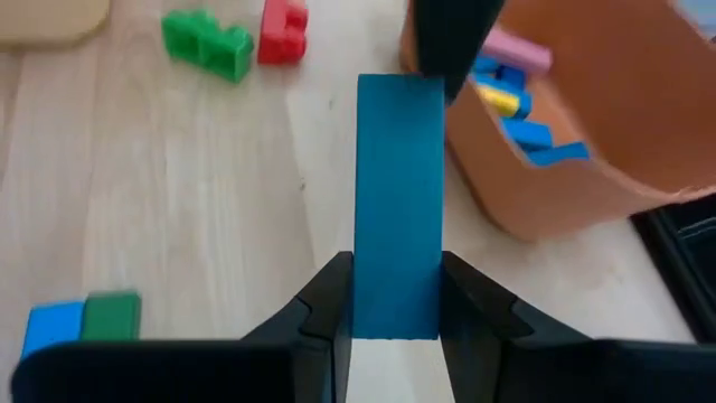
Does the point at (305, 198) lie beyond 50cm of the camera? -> no
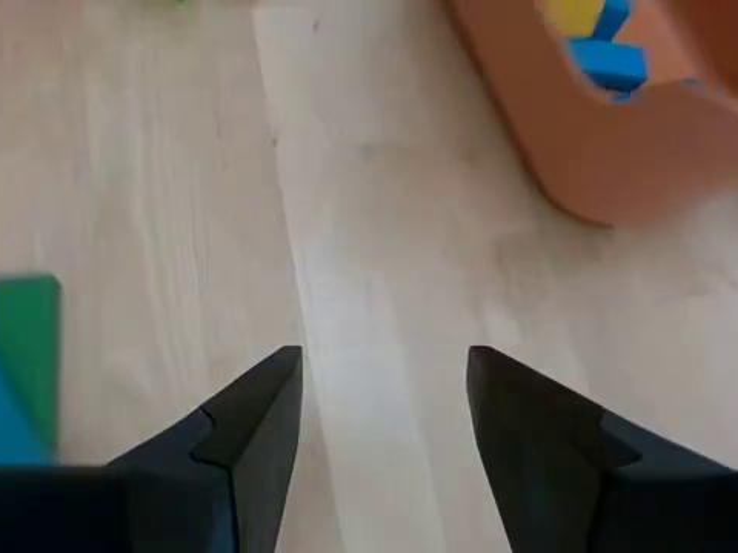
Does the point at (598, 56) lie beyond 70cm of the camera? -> no
